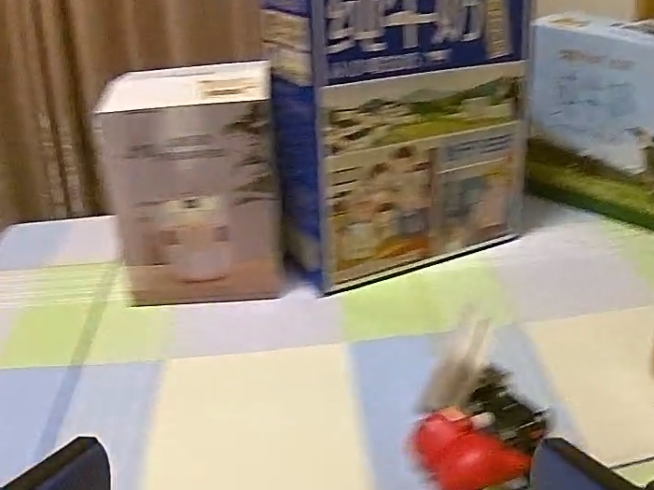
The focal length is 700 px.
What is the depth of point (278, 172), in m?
0.617
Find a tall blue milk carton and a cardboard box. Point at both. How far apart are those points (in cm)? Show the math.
Tall blue milk carton: pixel (395, 49), depth ≈ 54.0 cm
Cardboard box: pixel (182, 138), depth ≈ 53.7 cm
Gap across the image ≈ 18.4 cm
Depth gap = 54.0 − 53.7 = 0.3 cm
Total distance = √(gap across the image² + depth gap²) = √(18.4² + 0.3²) = 18.4 cm
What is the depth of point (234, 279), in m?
0.605
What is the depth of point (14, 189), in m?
1.600
